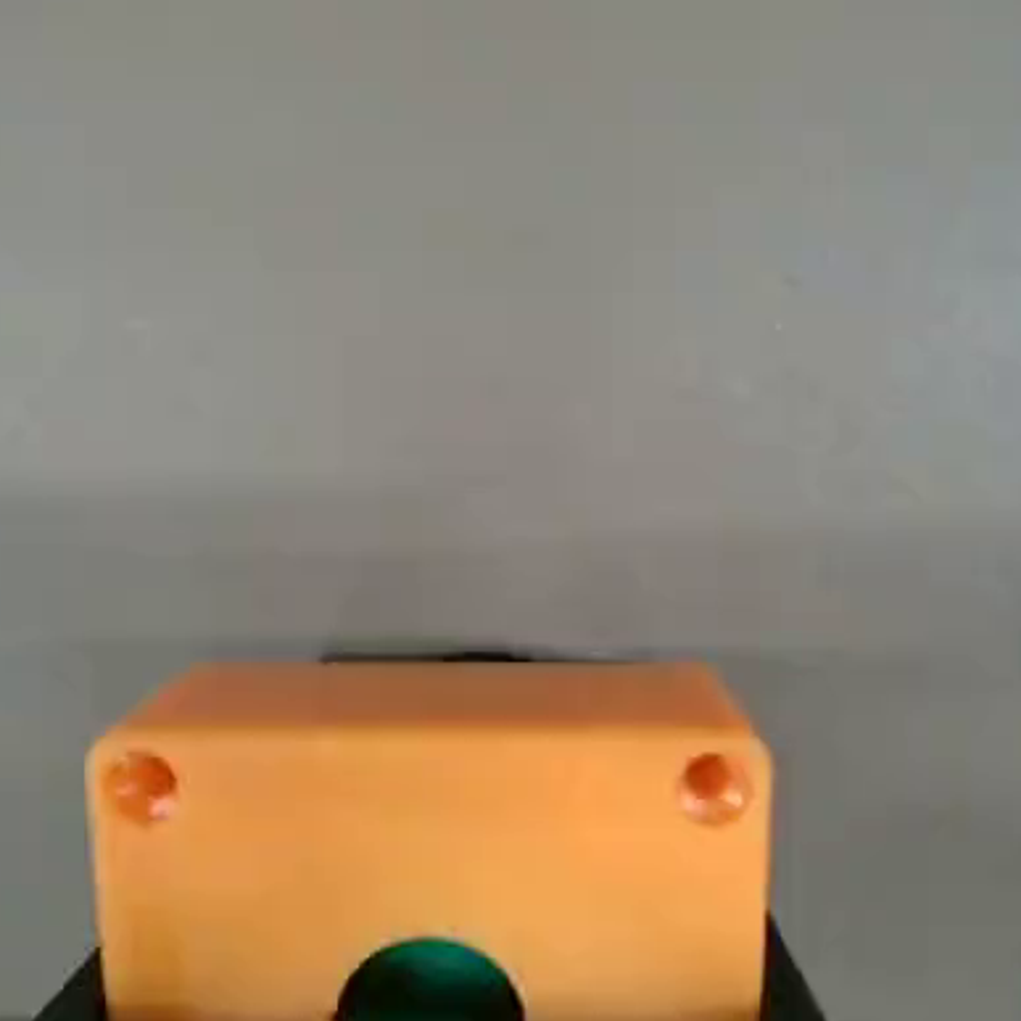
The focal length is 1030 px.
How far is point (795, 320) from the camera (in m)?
0.19
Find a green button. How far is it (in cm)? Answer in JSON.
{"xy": [428, 1017], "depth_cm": 12.1}
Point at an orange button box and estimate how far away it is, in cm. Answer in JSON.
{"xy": [257, 882], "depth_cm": 11.8}
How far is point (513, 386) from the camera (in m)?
0.20
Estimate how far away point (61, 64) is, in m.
0.19
